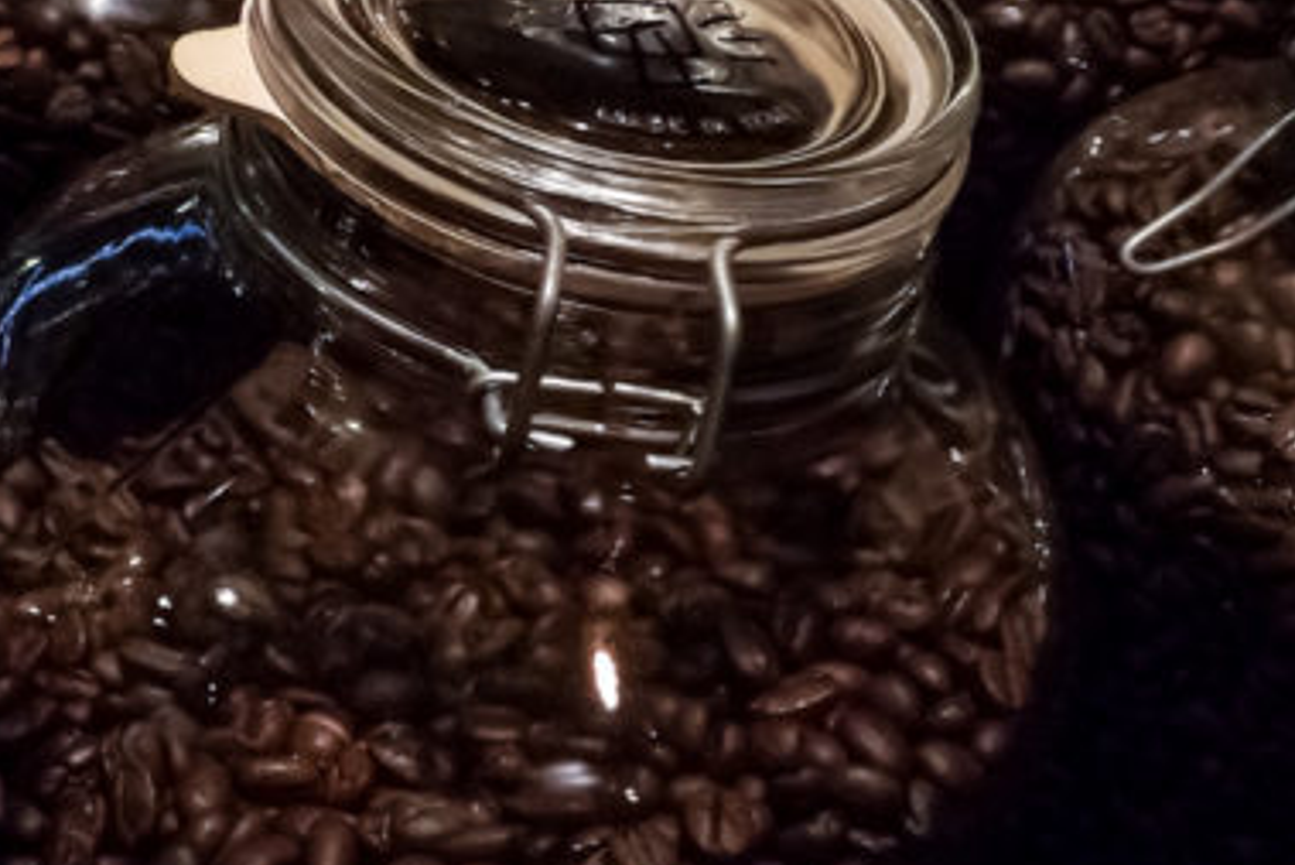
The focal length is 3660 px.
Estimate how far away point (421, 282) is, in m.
0.569
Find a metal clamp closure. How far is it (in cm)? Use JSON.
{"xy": [558, 394], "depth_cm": 56.6}
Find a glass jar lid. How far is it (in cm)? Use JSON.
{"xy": [606, 63], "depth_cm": 58.5}
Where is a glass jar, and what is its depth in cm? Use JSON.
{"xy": [428, 723], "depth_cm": 56.6}
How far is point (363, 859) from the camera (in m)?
0.559
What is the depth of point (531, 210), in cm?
54.5
